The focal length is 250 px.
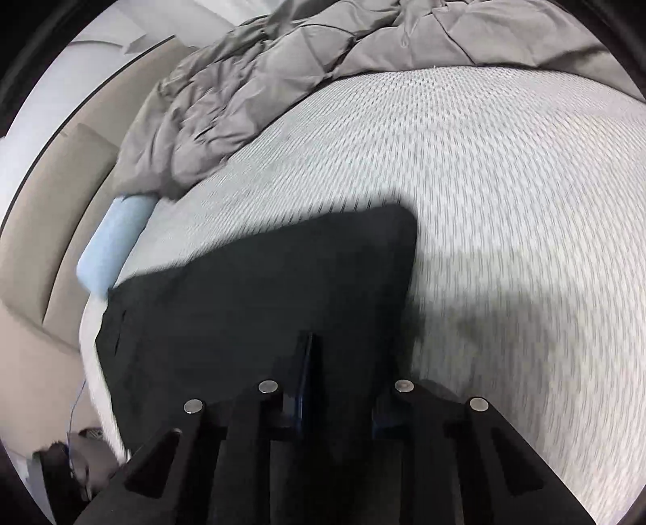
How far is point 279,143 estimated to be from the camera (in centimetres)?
34.1

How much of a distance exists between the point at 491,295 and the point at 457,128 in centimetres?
15.4

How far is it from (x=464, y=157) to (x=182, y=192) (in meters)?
0.62

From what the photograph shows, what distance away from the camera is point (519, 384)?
0.277ft

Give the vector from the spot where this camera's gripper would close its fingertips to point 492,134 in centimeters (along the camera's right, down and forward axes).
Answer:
(13.2, -15.4, 1.8)

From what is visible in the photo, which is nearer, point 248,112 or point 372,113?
point 372,113

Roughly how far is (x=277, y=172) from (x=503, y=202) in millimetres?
259

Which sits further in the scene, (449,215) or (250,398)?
(449,215)

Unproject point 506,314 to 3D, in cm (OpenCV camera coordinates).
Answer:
(8.9, 1.9, 10.2)

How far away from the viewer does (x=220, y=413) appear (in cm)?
7.1

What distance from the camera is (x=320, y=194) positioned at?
219mm

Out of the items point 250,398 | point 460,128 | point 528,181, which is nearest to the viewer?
point 250,398

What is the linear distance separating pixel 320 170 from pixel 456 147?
136 mm

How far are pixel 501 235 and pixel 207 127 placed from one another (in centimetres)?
61.8

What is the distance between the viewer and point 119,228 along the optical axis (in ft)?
2.03

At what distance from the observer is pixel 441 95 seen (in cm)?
19.8

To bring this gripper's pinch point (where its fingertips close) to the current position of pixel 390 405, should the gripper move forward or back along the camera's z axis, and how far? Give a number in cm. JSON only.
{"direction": "back", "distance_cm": 5.3}

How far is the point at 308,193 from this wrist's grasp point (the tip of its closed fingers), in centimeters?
15.6

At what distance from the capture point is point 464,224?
135mm

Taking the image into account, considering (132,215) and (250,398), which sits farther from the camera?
(132,215)

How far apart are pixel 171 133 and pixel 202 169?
269 millimetres

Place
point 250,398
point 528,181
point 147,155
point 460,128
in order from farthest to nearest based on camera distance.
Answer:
point 147,155
point 460,128
point 528,181
point 250,398

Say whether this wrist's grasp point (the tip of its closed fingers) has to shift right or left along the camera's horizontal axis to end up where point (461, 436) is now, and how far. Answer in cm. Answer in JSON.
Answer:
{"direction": "right", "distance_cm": 4.2}

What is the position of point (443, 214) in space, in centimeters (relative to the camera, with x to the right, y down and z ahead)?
(7.3, -4.0, 14.6)

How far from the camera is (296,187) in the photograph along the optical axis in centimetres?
24.7

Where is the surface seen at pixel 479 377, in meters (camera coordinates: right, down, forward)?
(0.071, 0.048, 0.097)

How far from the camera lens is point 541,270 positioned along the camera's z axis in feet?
0.32
